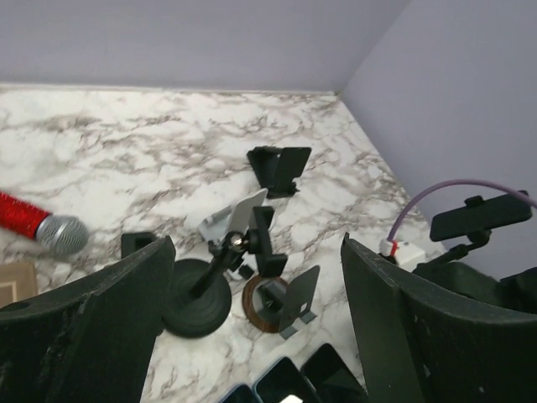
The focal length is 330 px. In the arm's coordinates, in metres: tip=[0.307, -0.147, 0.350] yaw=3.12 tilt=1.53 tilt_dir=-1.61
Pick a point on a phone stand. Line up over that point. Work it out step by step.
Phone stand: at (280, 161)
Going straight down, the gripper lands at: (141, 375)
Gap right in the image ≈ 0.149 m
Gap up in the image ≈ 0.342 m
Image right, in the arm's axes = (cos(yaw), sin(yaw)) = (cos(3.12), sin(3.12)) = (-1.000, 0.022)
Image up, in the arm's axes = (-sin(yaw), cos(yaw)) = (-0.022, -1.000)
Move = gap right * image right + gap up * image up = 0.149 * (-1.000, 0.022) + 0.342 * (-0.022, -1.000) = (-0.157, -0.339) m
Target = tip + move = (0.307, -0.147) + (-0.157, -0.339) = (0.150, -0.486) m
Distance to move = sqrt((-0.157)^2 + (-0.339)^2) = 0.374 m
Lined up before the move (within 0.02 m)? 0.374 >= 0.02, so no
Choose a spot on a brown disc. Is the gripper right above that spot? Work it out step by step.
Brown disc: at (269, 327)
Going straight down, the gripper lands at: (141, 375)
Gap right in the image ≈ 0.165 m
Gap up in the image ≈ 0.077 m
Image right, in the arm's axes = (cos(yaw), sin(yaw)) = (cos(3.12), sin(3.12)) = (-1.000, 0.022)
Image up, in the arm's axes = (-sin(yaw), cos(yaw)) = (-0.022, -1.000)
Move = gap right * image right + gap up * image up = 0.165 * (-1.000, 0.022) + 0.077 * (-0.022, -1.000) = (-0.167, -0.073) m
Target = tip + move = (0.307, -0.147) + (-0.167, -0.073) = (0.140, -0.220) m
Distance to move = sqrt((-0.167)^2 + (-0.073)^2) = 0.182 m
Lined up (within 0.02 m)? 0.182 >= 0.02, so no
